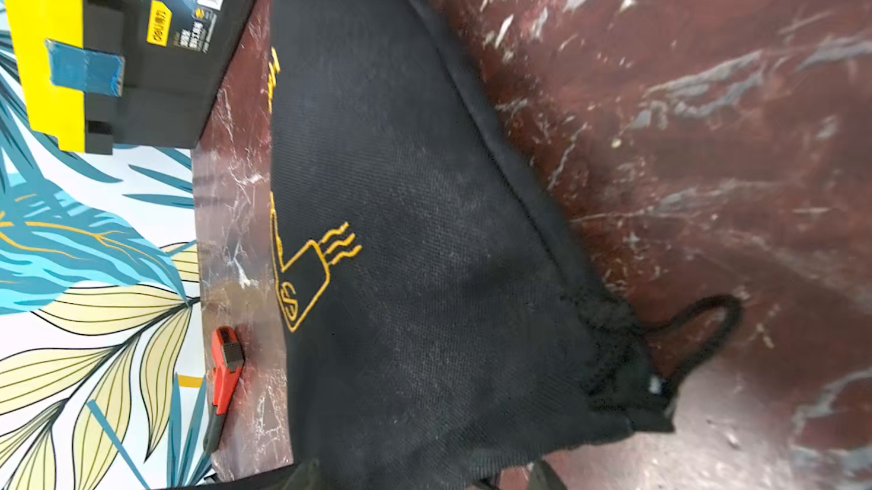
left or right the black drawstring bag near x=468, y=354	Right.
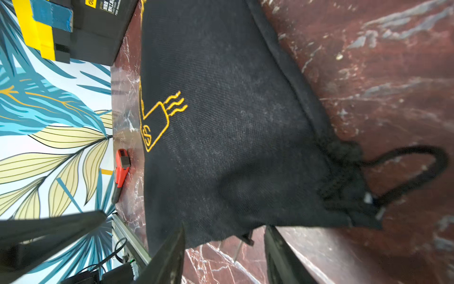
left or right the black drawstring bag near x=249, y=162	Right.
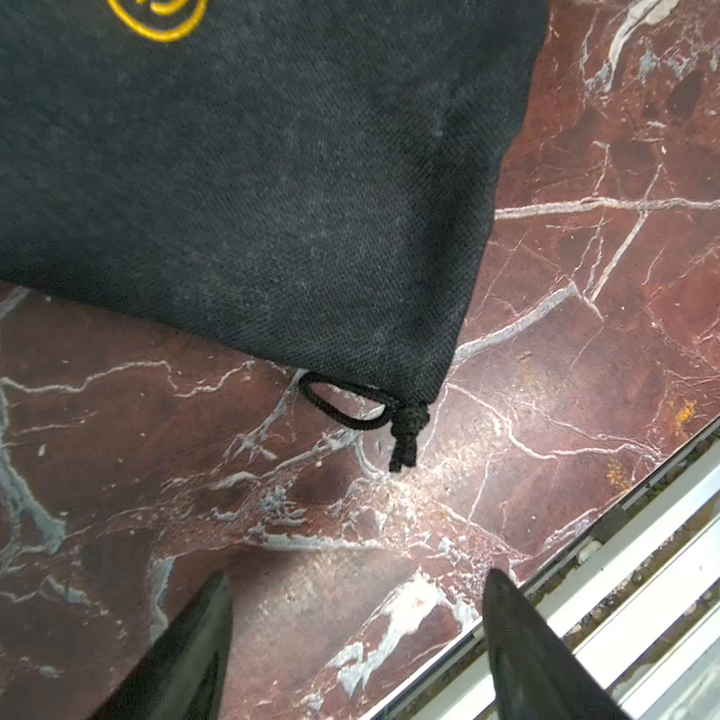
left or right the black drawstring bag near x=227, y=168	Left.
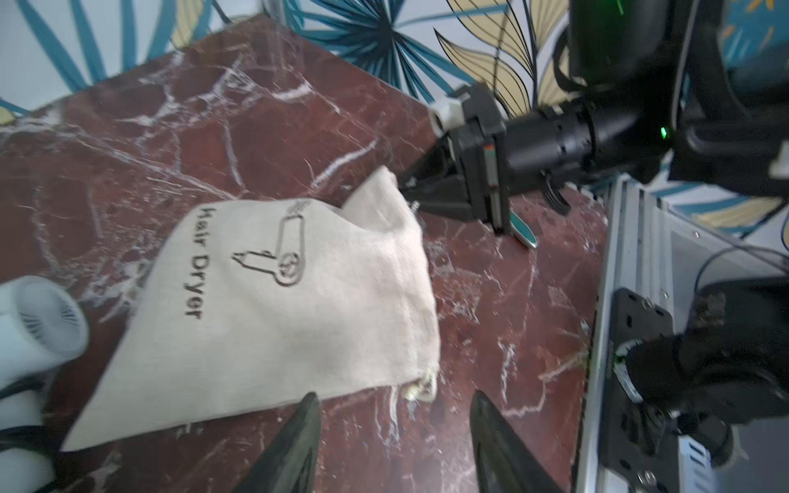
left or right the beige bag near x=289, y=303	Left.
